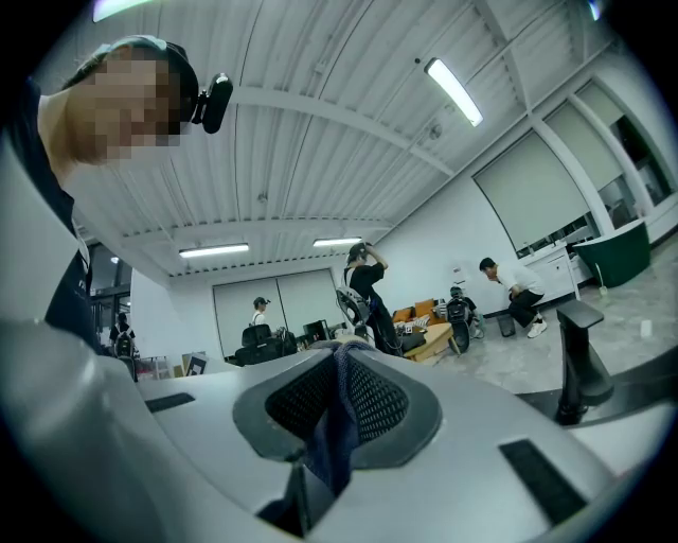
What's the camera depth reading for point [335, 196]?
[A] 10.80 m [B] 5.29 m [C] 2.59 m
C
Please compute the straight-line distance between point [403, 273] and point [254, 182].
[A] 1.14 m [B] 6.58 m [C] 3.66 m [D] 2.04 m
C
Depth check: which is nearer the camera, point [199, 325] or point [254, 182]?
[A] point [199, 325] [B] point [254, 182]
B
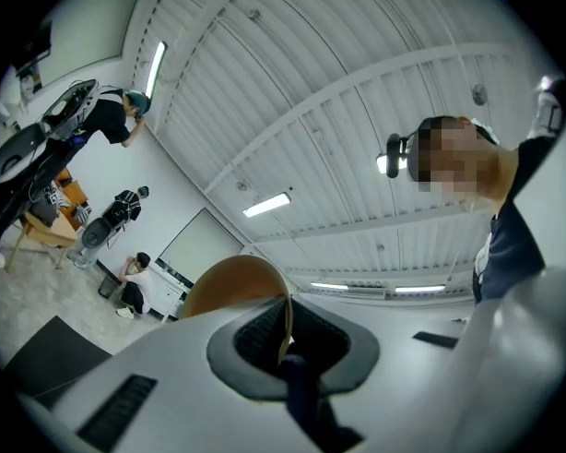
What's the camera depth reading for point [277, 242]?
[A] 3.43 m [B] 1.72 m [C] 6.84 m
A
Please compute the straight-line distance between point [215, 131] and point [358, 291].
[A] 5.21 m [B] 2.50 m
A
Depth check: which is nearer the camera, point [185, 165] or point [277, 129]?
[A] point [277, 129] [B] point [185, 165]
A
